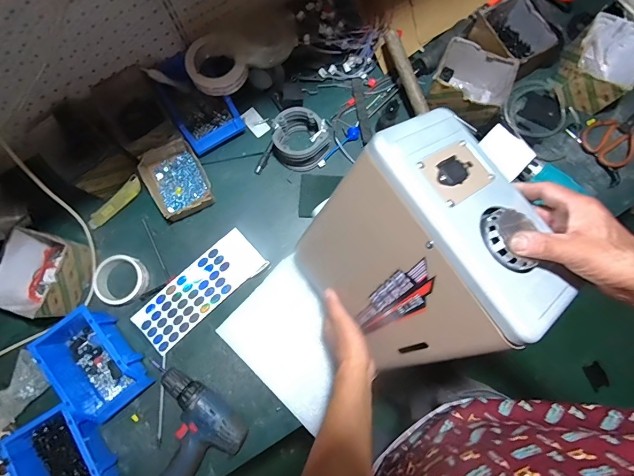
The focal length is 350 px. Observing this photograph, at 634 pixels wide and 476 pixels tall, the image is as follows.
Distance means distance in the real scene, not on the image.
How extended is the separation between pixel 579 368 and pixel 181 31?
1711mm

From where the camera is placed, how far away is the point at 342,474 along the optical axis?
388mm

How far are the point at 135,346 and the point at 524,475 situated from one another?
2.151 ft

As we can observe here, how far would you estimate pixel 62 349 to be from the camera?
652mm

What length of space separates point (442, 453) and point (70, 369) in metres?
0.655

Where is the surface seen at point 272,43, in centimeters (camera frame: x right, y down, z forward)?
(-8.3, -36.2, 65.4)

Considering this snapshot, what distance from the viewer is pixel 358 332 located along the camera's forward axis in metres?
0.535

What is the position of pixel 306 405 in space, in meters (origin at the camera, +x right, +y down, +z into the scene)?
(-0.020, 0.313, 0.657)

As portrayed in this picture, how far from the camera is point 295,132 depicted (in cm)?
76.0

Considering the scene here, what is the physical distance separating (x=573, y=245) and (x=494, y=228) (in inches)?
2.67

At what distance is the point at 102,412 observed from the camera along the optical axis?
643mm

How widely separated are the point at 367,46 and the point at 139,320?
71.1cm

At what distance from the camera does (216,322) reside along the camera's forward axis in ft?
2.245

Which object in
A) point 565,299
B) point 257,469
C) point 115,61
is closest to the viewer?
point 565,299

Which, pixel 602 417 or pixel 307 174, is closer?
pixel 602 417

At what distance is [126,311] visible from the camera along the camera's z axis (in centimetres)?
69.0

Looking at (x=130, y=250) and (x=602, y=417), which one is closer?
(x=602, y=417)

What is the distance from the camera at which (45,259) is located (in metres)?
0.692

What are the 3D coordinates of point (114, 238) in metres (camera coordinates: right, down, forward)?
(-0.410, 0.002, 0.711)

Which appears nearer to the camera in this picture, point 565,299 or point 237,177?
point 565,299

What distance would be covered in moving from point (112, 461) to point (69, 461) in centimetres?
8.0

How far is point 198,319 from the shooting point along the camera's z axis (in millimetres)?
682

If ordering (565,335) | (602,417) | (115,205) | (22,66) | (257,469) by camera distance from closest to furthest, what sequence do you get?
(602,417) < (22,66) < (115,205) < (257,469) < (565,335)
